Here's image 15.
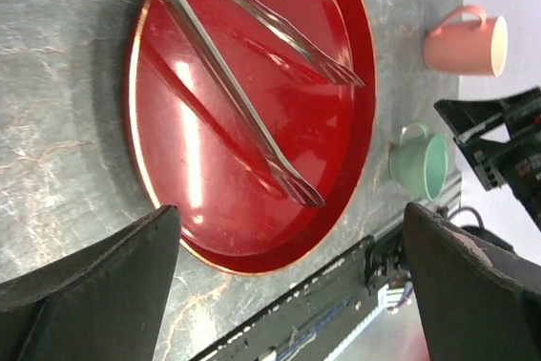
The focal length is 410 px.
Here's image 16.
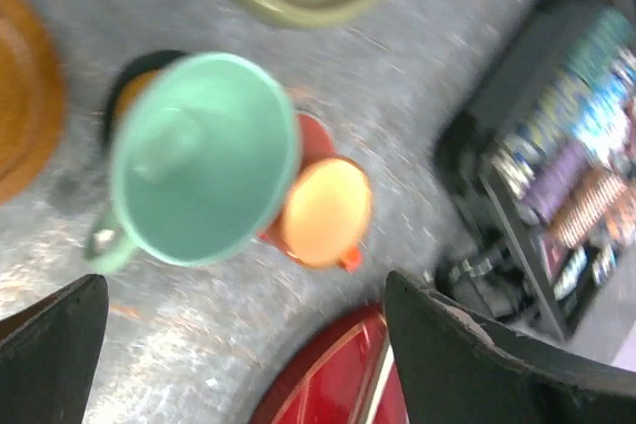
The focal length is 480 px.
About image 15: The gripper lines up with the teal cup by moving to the right.
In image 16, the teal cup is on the left.
